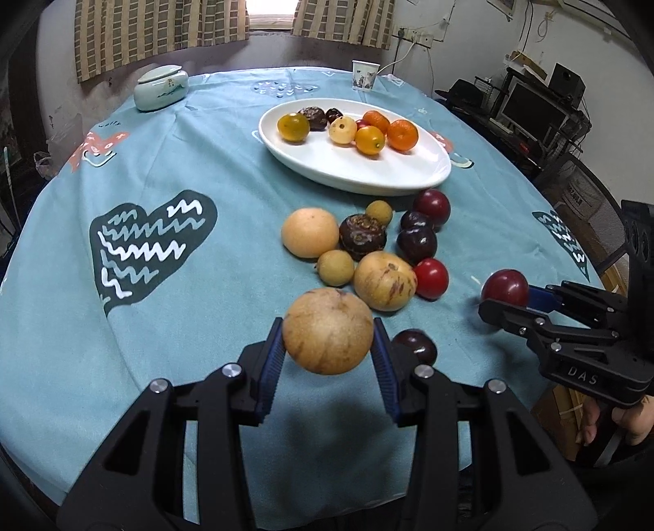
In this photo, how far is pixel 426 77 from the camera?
3.568 feet

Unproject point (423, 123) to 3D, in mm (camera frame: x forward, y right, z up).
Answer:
(435, 199, 279)

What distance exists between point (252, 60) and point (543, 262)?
4.259 feet

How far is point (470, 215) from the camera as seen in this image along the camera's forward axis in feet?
0.886

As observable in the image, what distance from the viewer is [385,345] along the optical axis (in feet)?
0.314

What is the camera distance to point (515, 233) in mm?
263

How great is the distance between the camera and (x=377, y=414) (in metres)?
0.129

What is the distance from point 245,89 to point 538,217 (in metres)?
0.657

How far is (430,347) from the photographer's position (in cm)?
14.1

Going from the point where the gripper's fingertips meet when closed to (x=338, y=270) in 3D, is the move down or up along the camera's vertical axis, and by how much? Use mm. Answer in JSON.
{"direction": "up", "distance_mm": 27}

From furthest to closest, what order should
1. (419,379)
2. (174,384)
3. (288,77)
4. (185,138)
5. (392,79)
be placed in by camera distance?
(392,79)
(288,77)
(185,138)
(174,384)
(419,379)

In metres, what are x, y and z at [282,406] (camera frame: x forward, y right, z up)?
(0.127, -0.026, -0.086)

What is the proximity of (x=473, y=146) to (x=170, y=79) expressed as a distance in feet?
2.116

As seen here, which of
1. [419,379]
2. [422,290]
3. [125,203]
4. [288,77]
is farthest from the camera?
[288,77]

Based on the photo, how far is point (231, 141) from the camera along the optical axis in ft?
0.978

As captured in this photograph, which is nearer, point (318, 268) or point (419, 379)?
point (419, 379)

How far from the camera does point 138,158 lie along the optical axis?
0.846 ft

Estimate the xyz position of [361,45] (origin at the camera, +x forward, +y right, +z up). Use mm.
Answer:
(913, 175, 1073)

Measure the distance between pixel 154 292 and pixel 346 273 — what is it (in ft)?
0.481

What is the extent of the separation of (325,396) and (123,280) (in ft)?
0.586

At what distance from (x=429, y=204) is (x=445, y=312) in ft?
0.340

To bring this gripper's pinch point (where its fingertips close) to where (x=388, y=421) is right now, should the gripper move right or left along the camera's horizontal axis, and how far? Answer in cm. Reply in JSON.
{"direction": "right", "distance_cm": 3.8}

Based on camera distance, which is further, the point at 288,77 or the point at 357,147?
the point at 288,77

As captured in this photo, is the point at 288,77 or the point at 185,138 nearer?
the point at 185,138

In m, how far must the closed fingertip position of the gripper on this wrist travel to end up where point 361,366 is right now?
0.045

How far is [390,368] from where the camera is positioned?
0.082 m

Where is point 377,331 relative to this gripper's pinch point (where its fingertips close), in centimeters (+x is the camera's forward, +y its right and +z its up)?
(-2.3, 2.3, 0.2)
